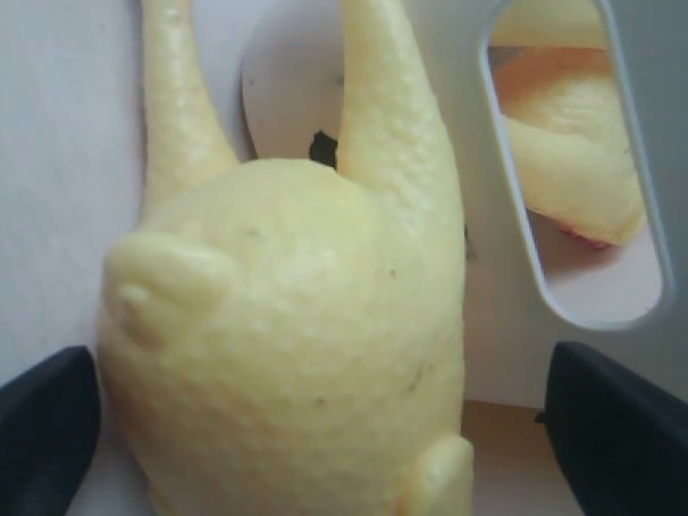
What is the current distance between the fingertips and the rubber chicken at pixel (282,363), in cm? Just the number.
2.5
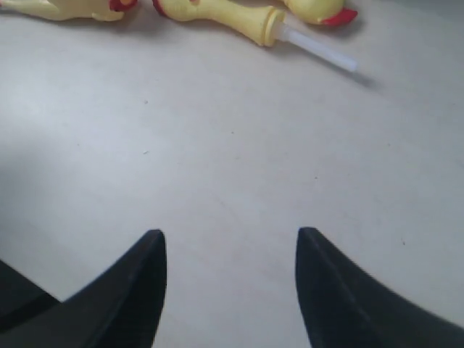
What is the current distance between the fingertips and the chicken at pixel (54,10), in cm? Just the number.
43.2
